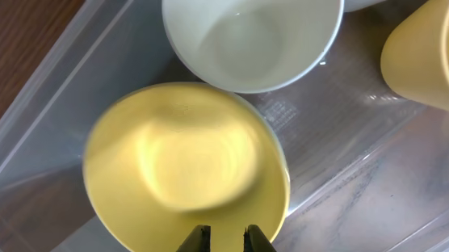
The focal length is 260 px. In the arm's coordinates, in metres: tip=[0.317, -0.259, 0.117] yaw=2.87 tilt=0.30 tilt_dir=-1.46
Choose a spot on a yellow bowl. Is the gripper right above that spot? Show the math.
Yellow bowl: at (185, 166)
Spot straight below the gripper: (235, 169)
Offset right in the picture: about -0.037 m
Offset up in the picture: about 0.000 m
Picture right, in the arm's axes = (cos(yaw), sin(yaw)) = (cos(2.87), sin(2.87)) = (-0.963, 0.268)
Picture up, in the arm's axes = (-sin(yaw), cos(yaw)) = (-0.268, -0.963)
Move = offset right * picture right + offset up * picture up = -0.037 * (-0.963, 0.268) + 0.000 * (-0.268, -0.963) = (0.036, -0.010) m
New position = tip + move = (0.317, -0.259) + (0.036, -0.010) = (0.353, -0.269) m
Distance to move = sqrt(0.036^2 + (-0.010)^2) = 0.037 m
Lined up (within 0.02 m)? 0.037 >= 0.02, so no
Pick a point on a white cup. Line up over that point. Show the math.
White cup: at (249, 44)
Spot straight below the gripper: (235, 169)
Offset right in the picture: about 0.007 m
Offset up in the picture: about 0.089 m
Picture right, in the arm's axes = (cos(yaw), sin(yaw)) = (cos(2.87), sin(2.87)) = (-0.963, 0.268)
Picture up, in the arm's axes = (-sin(yaw), cos(yaw)) = (-0.268, -0.963)
Move = offset right * picture right + offset up * picture up = 0.007 * (-0.963, 0.268) + 0.089 * (-0.268, -0.963) = (-0.031, -0.084) m
New position = tip + move = (0.317, -0.259) + (-0.031, -0.084) = (0.286, -0.343) m
Distance to move = sqrt((-0.031)^2 + (-0.084)^2) = 0.090 m
Already lined up (within 0.02 m)? 0.090 >= 0.02, so no
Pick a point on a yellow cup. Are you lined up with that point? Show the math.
Yellow cup: at (429, 65)
Spot straight below the gripper: (235, 169)
Offset right in the picture: about 0.091 m
Offset up in the picture: about 0.067 m
Picture right, in the arm's axes = (cos(yaw), sin(yaw)) = (cos(2.87), sin(2.87)) = (-0.963, 0.268)
Picture up, in the arm's axes = (-sin(yaw), cos(yaw)) = (-0.268, -0.963)
Move = offset right * picture right + offset up * picture up = 0.091 * (-0.963, 0.268) + 0.067 * (-0.268, -0.963) = (-0.106, -0.040) m
New position = tip + move = (0.317, -0.259) + (-0.106, -0.040) = (0.211, -0.299) m
Distance to move = sqrt((-0.106)^2 + (-0.040)^2) = 0.113 m
Lined up (within 0.02 m)? 0.113 >= 0.02, so no
